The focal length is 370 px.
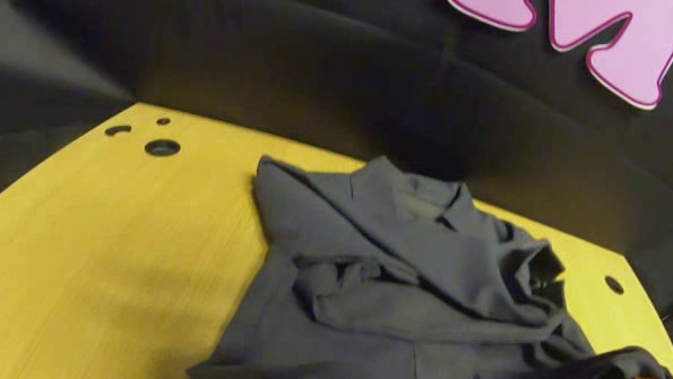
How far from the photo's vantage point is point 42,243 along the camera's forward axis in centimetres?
28.6

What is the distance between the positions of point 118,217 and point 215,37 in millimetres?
308

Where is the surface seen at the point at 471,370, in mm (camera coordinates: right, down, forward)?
(126, 186, 278)

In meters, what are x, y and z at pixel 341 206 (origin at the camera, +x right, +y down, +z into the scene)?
(0.005, 0.021, 0.395)

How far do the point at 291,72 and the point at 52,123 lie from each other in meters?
0.48

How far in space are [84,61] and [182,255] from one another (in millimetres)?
483

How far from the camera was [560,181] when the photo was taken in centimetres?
50.2

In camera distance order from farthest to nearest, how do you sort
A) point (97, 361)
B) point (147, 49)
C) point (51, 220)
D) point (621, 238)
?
1. point (621, 238)
2. point (147, 49)
3. point (51, 220)
4. point (97, 361)

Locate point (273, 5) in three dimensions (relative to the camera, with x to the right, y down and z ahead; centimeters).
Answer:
(-7.9, -27.1, 40.5)

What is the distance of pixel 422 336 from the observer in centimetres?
29.9

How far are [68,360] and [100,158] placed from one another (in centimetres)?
34.4

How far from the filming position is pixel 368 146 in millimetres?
568

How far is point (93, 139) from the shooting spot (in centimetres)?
47.9

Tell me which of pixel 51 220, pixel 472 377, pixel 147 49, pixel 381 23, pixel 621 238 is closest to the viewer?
pixel 472 377

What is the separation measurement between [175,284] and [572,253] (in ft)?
1.97

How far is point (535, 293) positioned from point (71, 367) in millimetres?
464

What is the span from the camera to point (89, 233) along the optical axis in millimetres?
321

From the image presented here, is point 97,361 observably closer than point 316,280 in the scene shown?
Yes

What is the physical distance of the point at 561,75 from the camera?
0.39m

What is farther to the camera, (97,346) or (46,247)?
(46,247)

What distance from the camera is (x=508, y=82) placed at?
0.42 meters

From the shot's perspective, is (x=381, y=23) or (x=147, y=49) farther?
(x=147, y=49)

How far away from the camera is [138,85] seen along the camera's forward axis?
0.55 metres
